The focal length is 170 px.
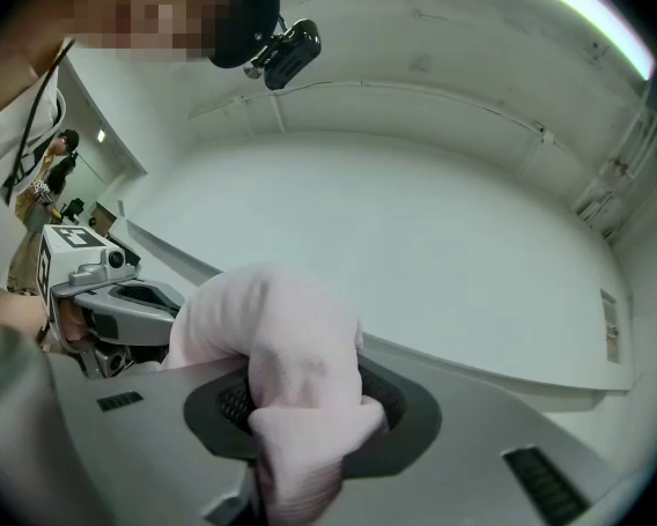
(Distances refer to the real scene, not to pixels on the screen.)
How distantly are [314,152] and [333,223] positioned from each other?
0.81m

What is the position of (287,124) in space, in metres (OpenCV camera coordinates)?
(-0.417, -1.494, 1.563)

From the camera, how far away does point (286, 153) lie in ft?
4.38

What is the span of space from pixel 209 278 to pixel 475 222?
1.64m

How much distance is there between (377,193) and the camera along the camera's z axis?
3.186 ft

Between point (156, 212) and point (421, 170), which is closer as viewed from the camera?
point (421, 170)

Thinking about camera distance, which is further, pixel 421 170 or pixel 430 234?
pixel 421 170

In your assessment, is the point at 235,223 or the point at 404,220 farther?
the point at 235,223

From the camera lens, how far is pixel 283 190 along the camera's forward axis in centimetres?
108.2

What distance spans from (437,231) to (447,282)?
27.4 centimetres

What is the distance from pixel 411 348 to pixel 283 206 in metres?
0.97

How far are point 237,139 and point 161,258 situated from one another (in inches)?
64.36

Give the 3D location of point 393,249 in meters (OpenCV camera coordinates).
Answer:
(0.302, -0.064, 0.786)

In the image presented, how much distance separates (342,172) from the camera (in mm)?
1101

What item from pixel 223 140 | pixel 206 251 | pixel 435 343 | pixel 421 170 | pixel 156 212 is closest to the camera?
pixel 435 343

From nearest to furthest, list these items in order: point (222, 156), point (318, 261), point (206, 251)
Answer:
point (318, 261) < point (206, 251) < point (222, 156)

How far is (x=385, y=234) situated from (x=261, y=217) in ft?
2.31

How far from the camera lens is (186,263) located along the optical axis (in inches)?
42.64

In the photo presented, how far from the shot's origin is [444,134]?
114.1 centimetres

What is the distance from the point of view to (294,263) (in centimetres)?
80.6

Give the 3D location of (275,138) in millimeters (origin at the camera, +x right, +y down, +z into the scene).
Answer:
(-524, -1298, 1540)

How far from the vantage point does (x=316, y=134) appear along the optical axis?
1.46 meters

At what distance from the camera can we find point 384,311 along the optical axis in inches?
25.80
